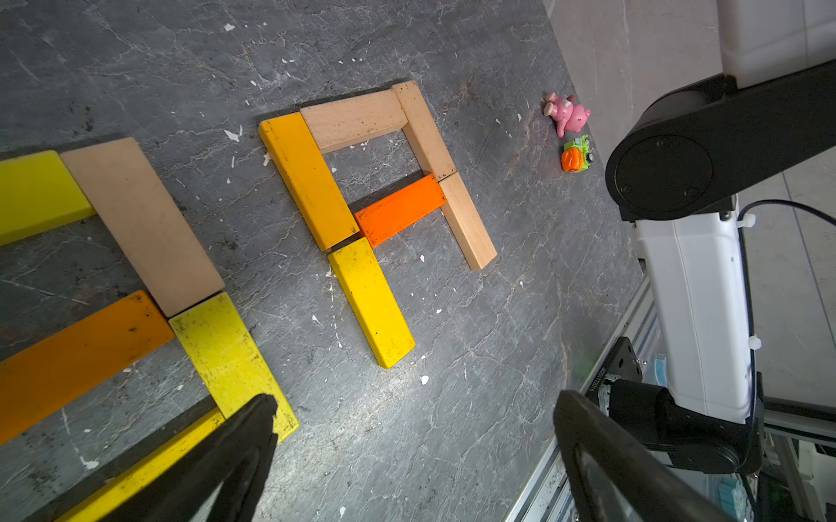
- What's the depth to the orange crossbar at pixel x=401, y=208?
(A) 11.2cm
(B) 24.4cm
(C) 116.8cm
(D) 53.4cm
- B
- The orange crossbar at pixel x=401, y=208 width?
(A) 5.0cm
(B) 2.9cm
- B
